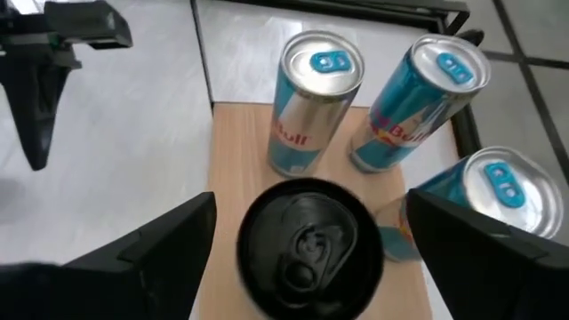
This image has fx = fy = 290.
Centering the tool tip on the blue-and-silver can seen at [496, 182] calls for a sideways translation of 102 mm right.
To bring the tool in line with the wooden board seen at [242, 174], nudge it left.
The approach-axis offset between the TCP and the blue-and-silver can seen at [496, 182] is 41 mm.
For the fingertips to be even with the wooden board seen at [242, 174], the arm must advance 161 mm.
